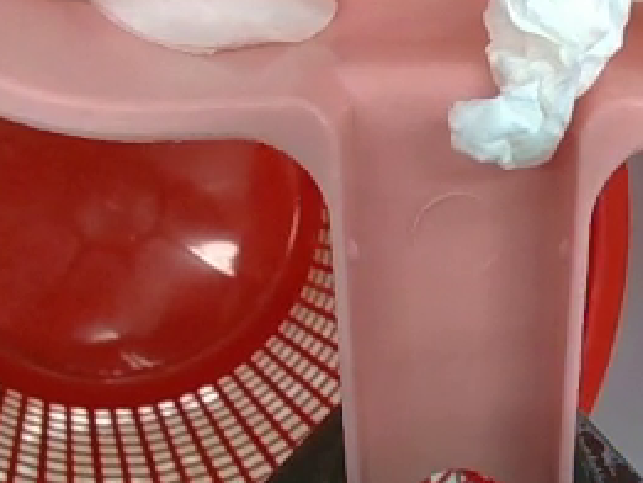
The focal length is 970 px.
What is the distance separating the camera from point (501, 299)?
10.3 centimetres

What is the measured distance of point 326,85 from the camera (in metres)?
0.10

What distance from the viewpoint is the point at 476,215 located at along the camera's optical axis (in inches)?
3.99

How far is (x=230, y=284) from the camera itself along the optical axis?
0.45 metres

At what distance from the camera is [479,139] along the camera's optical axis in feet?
0.32

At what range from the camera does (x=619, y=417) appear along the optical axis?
390mm

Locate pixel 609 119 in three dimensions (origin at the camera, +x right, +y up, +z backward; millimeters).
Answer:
(29, 12, -95)

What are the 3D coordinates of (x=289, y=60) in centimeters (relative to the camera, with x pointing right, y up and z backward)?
(-0.3, 2.0, -10.9)

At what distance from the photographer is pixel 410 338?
0.348 ft

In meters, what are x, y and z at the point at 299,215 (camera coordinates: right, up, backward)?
(-0.009, 0.011, -0.448)

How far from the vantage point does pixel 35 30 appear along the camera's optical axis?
112 millimetres

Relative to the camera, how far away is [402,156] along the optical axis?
10.1 cm
